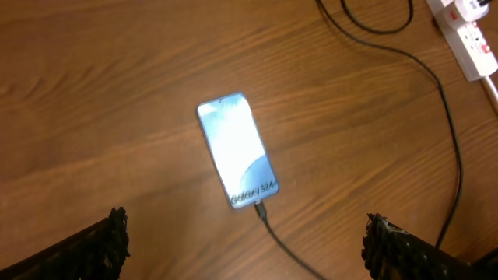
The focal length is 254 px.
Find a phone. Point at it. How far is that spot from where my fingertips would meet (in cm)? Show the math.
Where the fingertips would meet: at (247, 229), depth ≈ 9.5 cm
Phone: at (237, 152), depth ≈ 36.3 cm
Ahead = object depth - fingertip depth = 36.3 - 9.5 = 26.8 cm
Right of the fingertips ≈ -1.6 cm
Down from the fingertips ≈ -1.7 cm
Distance = sqrt(ahead^2 + right^2 + down^2) = sqrt(26.8^2 + (-1.6)^2 + (-1.7)^2) = 26.9 cm
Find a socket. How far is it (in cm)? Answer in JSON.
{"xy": [467, 32], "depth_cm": 47.8}
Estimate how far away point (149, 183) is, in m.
0.338
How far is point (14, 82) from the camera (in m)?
0.328
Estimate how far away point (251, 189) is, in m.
0.356
